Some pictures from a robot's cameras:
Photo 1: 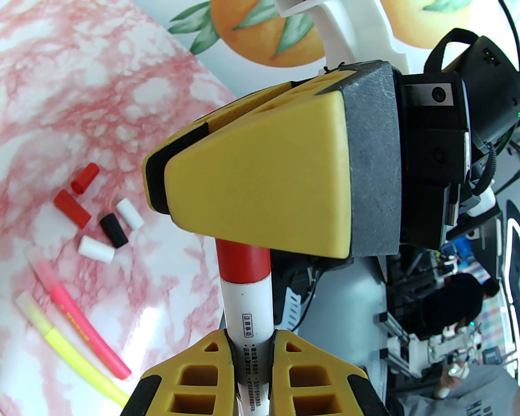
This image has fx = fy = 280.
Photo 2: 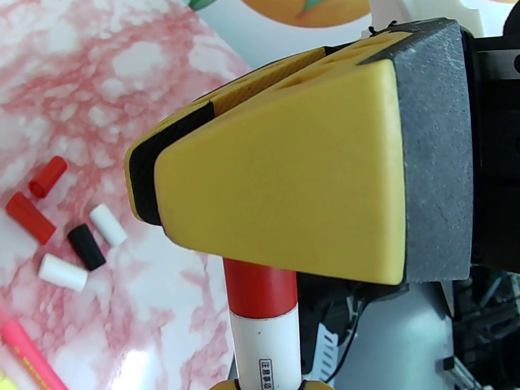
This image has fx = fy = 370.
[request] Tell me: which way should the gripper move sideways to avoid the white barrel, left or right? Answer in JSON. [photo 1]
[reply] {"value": "right"}
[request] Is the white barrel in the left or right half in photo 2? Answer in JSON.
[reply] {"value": "left"}
